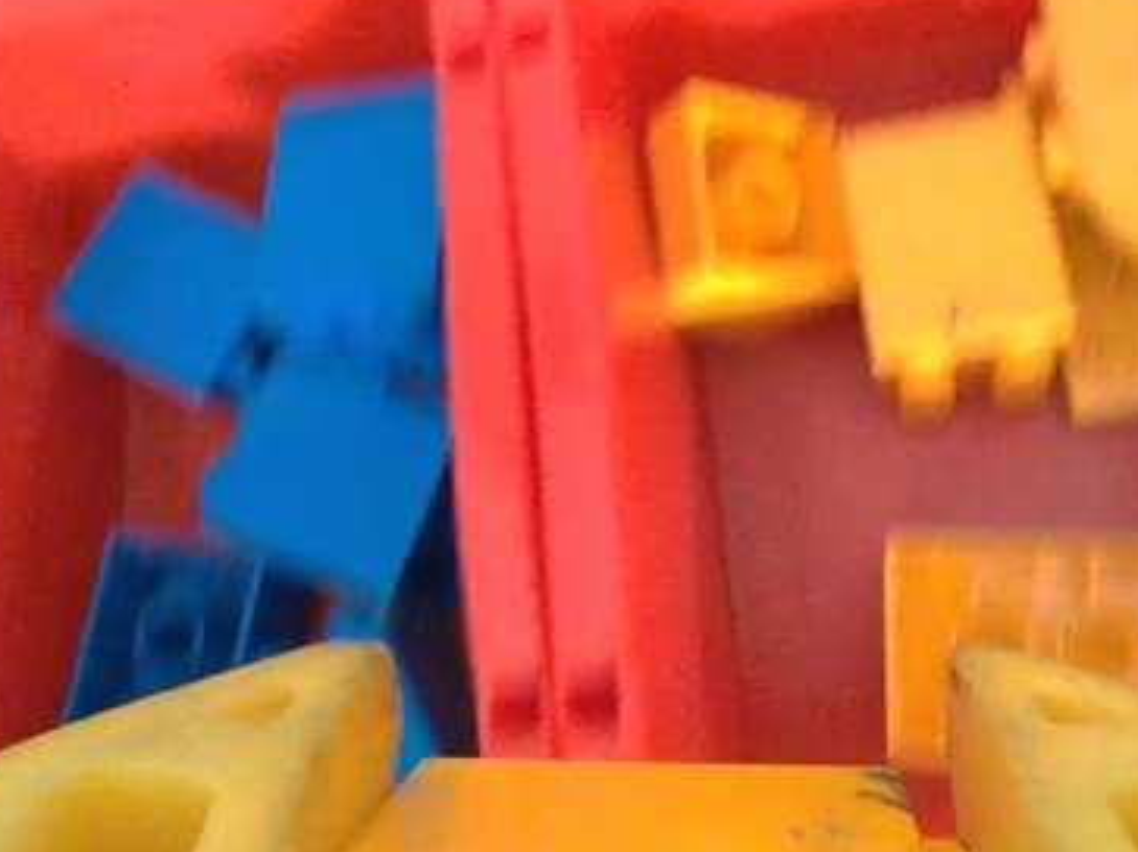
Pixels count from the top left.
Query: Is the yellow lego near (964, 286) thinner than 2 centimetres across?
Result: Nope.
Query: Right or left? Which way must the yellow lego near (964, 286) be moved for it to appear horizontally centred in the photo?
Result: left
